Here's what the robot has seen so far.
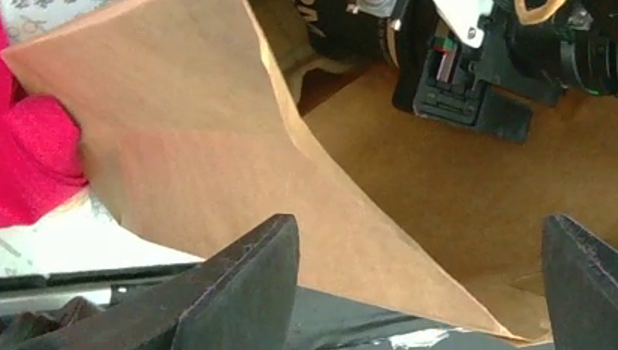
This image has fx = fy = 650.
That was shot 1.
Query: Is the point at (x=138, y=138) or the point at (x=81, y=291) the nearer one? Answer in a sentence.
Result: The point at (x=138, y=138) is closer.
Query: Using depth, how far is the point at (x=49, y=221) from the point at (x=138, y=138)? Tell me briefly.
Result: ~138 mm
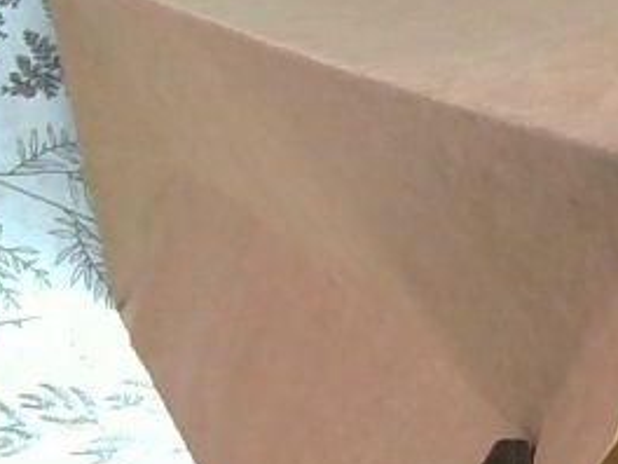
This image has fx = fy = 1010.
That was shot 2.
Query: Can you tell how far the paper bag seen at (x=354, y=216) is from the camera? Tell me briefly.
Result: 158 mm from the camera.
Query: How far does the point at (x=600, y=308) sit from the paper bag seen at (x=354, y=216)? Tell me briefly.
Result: Best guess: 62 mm.
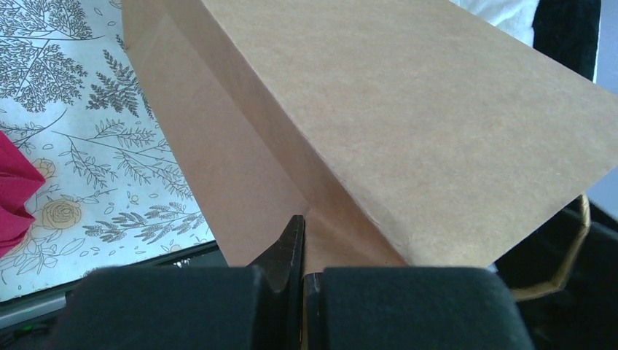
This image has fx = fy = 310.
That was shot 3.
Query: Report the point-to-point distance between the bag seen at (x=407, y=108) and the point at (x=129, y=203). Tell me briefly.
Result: Approximately 275 mm.
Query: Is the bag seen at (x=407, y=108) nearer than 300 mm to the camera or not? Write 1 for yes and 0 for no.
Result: 1
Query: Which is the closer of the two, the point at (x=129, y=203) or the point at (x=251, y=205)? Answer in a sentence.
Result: That would be the point at (x=251, y=205).
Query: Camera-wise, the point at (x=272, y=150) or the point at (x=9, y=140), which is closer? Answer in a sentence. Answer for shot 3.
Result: The point at (x=272, y=150) is closest.
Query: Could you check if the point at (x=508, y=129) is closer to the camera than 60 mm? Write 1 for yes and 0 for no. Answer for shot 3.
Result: 0
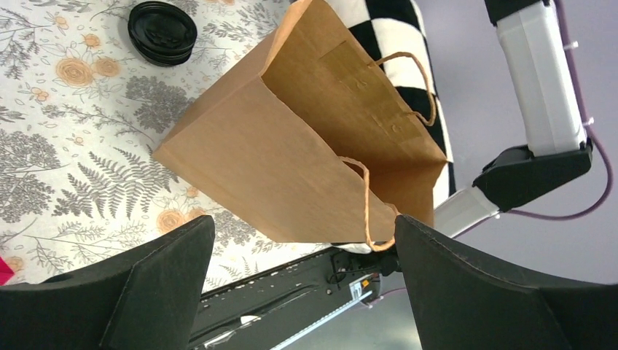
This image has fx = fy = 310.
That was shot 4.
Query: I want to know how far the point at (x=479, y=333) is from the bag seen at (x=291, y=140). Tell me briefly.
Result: About 221 mm.
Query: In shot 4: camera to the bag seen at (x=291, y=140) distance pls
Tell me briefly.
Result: Somewhere near 276 mm.
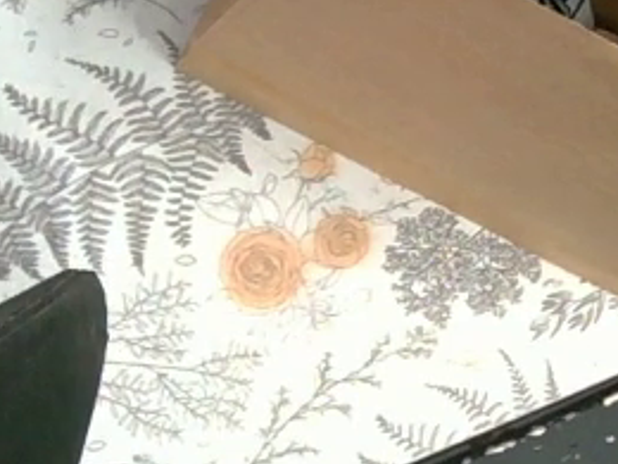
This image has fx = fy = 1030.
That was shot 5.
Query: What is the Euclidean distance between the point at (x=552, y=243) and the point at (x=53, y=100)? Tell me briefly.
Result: approx 235 mm
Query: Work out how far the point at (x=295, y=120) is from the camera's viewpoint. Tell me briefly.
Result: Roughly 468 mm from the viewpoint.
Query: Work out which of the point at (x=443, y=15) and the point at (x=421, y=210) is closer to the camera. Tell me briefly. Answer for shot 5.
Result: Looks like the point at (x=443, y=15).
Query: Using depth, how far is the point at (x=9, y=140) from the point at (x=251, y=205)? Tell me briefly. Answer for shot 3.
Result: 221 mm
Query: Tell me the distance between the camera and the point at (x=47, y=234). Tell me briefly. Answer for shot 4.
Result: Depth: 366 mm.
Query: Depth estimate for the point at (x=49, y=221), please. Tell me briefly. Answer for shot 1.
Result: 420 mm, roughly.
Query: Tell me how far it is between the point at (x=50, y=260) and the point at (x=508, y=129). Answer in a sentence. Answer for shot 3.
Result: That's roughly 347 mm.
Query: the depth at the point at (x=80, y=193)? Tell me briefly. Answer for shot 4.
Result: Roughly 395 mm from the viewpoint.
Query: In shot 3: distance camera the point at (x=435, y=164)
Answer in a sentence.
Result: I'd estimate 115 mm.
